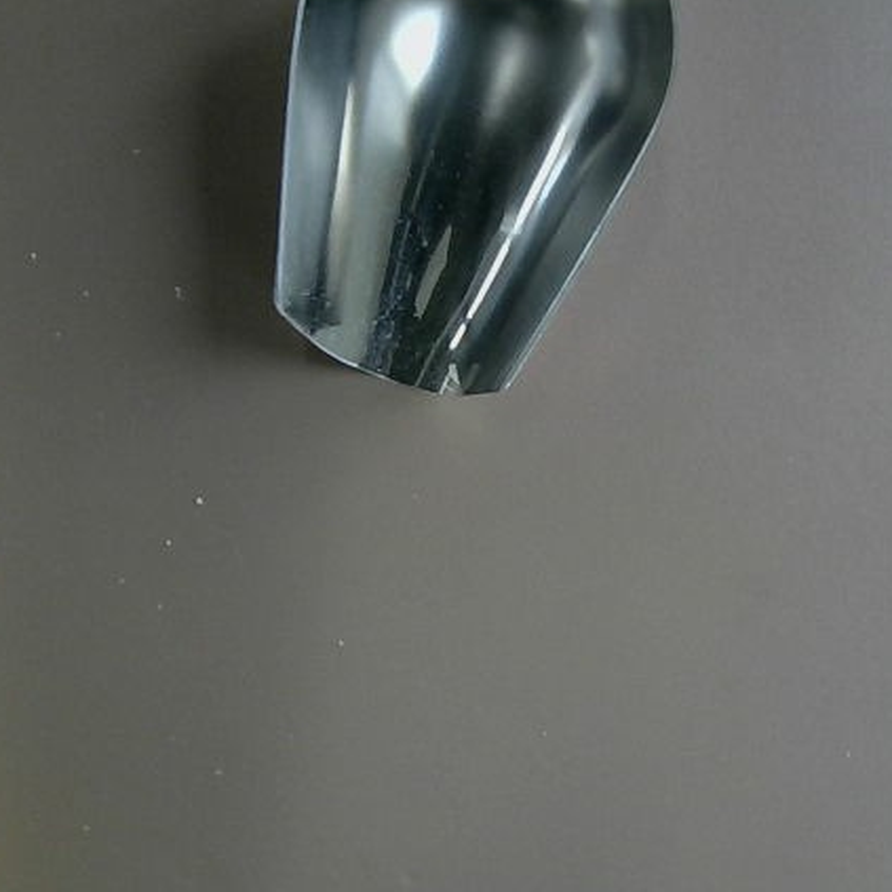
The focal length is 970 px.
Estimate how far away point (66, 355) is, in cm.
29.5
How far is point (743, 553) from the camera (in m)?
0.311
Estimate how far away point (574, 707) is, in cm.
31.3
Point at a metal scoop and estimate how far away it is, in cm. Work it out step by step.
Position in the image: (483, 39)
Edges: (287, 119), (645, 145)
Size in the image = √((645 − 287)² + (145 − 119)²) = 359 px
Real size ≈ 9.6 cm
Depth = focal length × real size ÷ size in the image = 970 × 9.6 ÷ 359 = 25.9 cm
